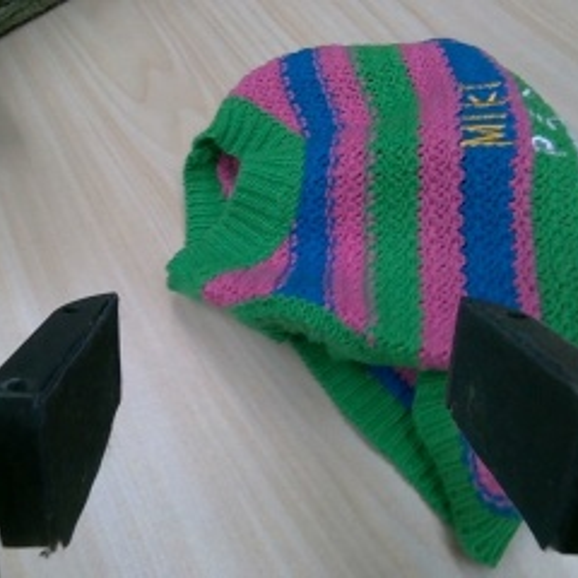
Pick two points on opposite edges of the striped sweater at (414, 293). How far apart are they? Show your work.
Actual size ≈ 11.7 cm
Edge pixels: (326, 391), (564, 129)
Size in pixels = sqrt((564 - 326)^2 + (391 - 129)^2) = 354 px
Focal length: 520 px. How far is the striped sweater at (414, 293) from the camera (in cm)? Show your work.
Distance = focal length * actual size / size in pixels = 520 * 11.7 / 354 = 17.2 cm
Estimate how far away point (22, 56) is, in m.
0.303
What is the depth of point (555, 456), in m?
0.070
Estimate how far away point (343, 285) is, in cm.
17.0
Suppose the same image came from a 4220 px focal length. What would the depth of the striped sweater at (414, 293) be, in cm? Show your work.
Distance = focal length * actual size / size in pixels = 4220 * 11.7 / 354 = 139.5 cm
